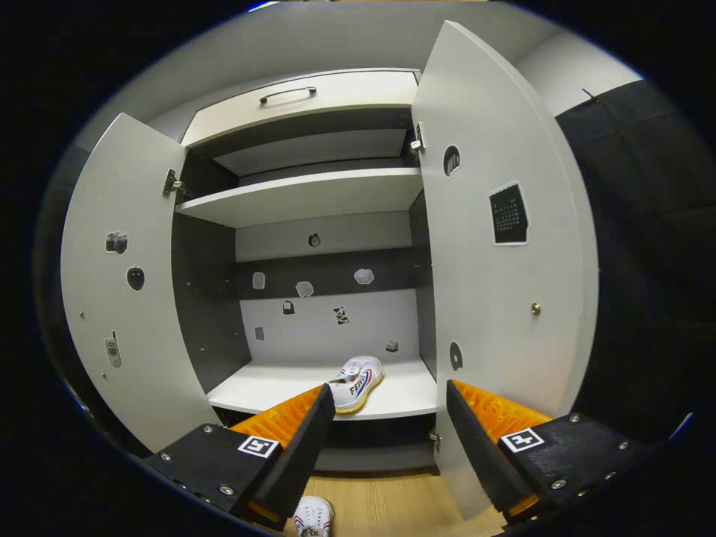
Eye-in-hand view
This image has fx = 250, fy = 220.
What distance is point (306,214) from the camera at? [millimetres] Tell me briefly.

The z-distance from the camera to point (306,214) is 574 mm.

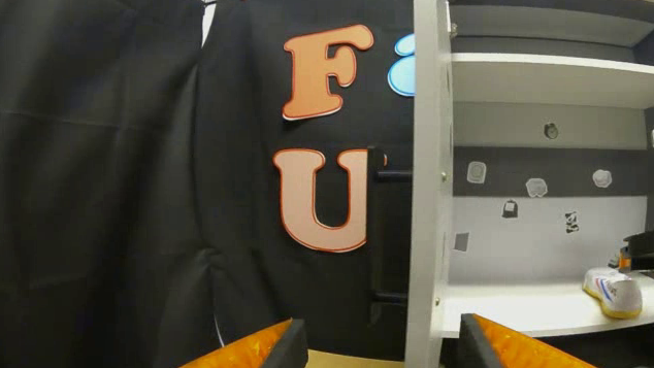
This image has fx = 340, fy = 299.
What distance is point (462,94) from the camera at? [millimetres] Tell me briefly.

The z-distance from the camera to point (462,94) is 558 mm.

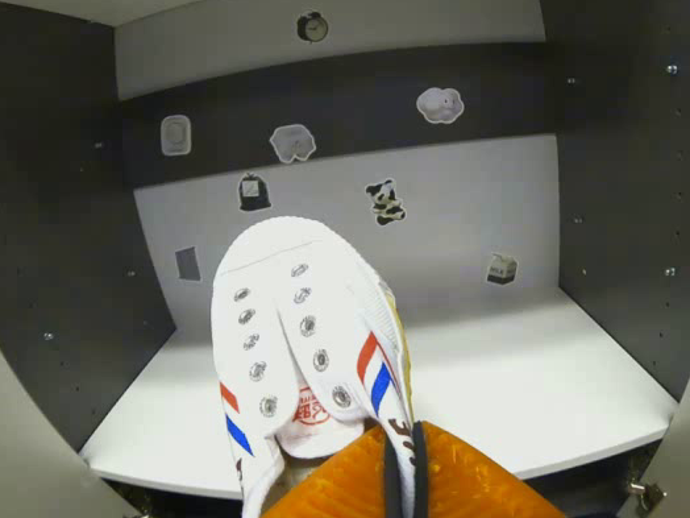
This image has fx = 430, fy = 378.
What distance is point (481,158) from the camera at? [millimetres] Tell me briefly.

The z-distance from the camera to point (481,158) is 416 mm.

